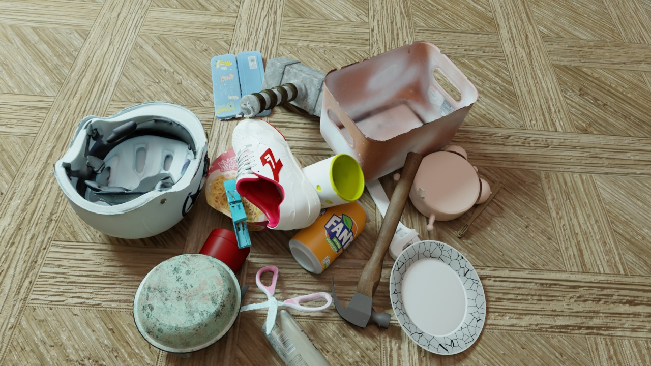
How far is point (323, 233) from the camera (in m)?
0.796
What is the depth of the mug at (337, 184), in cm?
81.0
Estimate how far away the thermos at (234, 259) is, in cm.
75.9
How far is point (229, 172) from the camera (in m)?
0.842
